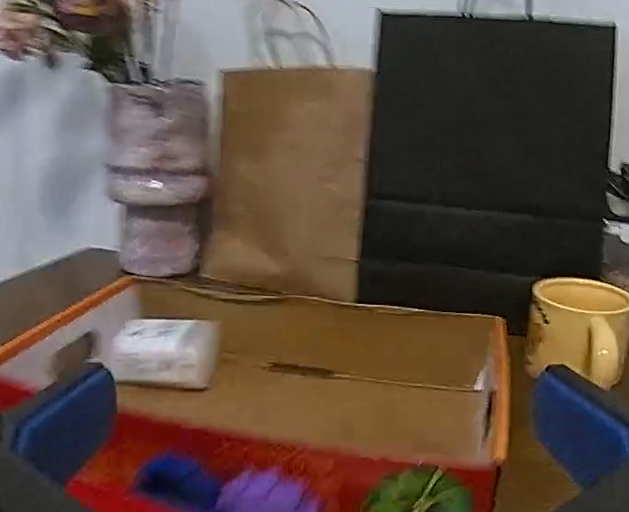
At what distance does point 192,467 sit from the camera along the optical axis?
13.62 inches

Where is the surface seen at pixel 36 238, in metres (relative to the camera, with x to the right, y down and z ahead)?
(-0.450, -0.024, 1.026)

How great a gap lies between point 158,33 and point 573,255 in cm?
60.0

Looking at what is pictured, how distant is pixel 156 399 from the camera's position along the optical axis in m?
0.520

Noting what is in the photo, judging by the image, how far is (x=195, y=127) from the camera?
798 millimetres

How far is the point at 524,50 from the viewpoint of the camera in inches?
24.40

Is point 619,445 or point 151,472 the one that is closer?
point 619,445

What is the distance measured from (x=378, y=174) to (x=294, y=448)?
0.411 m

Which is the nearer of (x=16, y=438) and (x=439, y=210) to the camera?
(x=16, y=438)

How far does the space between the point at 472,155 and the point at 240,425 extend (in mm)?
355

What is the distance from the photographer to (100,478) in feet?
1.226

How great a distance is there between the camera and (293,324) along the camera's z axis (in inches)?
22.66

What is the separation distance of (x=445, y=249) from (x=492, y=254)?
4.9cm

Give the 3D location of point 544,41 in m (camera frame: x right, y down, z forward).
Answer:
(0.226, -0.209, 0.610)

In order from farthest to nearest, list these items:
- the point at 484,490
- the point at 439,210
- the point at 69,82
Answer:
the point at 69,82
the point at 439,210
the point at 484,490

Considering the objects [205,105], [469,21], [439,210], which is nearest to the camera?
[469,21]

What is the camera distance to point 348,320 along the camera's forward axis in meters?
0.562

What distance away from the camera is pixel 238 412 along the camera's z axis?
1.668 ft

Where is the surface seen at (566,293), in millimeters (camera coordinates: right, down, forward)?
(237, 38, 605)

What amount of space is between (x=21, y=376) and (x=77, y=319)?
3.33 inches

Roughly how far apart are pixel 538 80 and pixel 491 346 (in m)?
0.273

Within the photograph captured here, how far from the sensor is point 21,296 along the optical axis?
2.422 ft

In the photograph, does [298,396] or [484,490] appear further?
[298,396]
